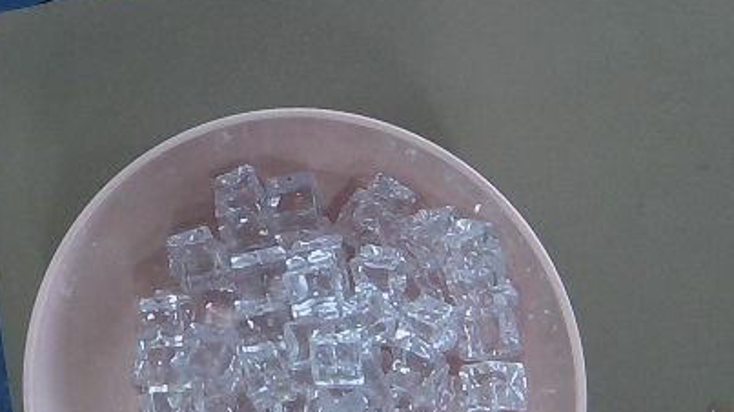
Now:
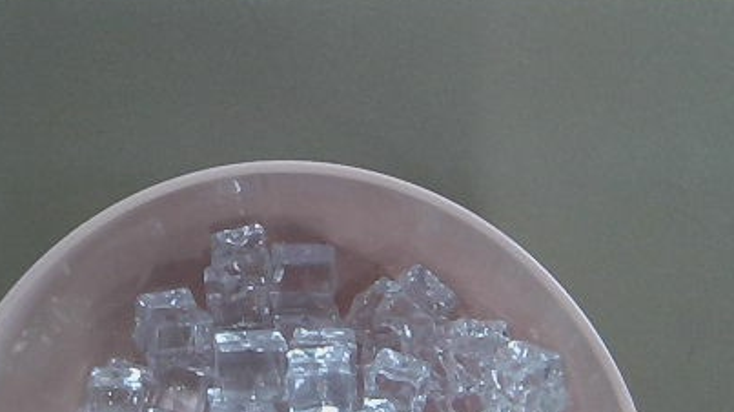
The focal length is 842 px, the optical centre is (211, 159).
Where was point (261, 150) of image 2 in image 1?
[249, 103]
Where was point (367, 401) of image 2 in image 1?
[356, 288]
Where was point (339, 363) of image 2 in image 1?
[324, 261]
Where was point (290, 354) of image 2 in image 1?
[289, 261]
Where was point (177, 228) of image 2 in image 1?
[180, 180]
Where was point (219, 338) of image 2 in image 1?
[234, 259]
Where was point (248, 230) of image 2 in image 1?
[241, 170]
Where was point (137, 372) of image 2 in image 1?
[174, 297]
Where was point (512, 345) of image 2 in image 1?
[459, 223]
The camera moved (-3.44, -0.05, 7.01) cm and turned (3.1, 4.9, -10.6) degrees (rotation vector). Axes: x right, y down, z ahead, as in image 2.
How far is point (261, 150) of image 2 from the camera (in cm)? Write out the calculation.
Same point in image 1: (249, 103)
Lens distortion: small
With the camera's turn undone = (249, 103) rotated by (-3.1, -4.9, 10.6) degrees = (183, 150)
Disparity in x = 183 - 261 = -78 px
Pixels from centre = 183 - 211 = -28 px
Depth = (focal length * move right - pixels from centre * move ahead) / disparity = (842 * (-3.44) - (-28) * 7.01) / (-78) = (-2896.48 - (-196.28)) / (-78) = -2700.2 / (-78) = 34.6 cm
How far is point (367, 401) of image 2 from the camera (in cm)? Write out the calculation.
Same point in image 1: (356, 288)
Lens distortion: small
With the camera's turn undone = (356, 288) rotated by (-3.1, -4.9, 10.6) degrees = (254, 351)
Disparity in x = 254 - 367 = -113 px
Pixels from centre = 254 - 211 = 43 px
Depth = (focal length * move right - pixels from centre * move ahead) / disparity = (842 * (-3.44) - 43 * 7.01) / (-113) = (-2896.48 - 301.43) / (-113) = -3197.91 / (-113) = 28.3 cm
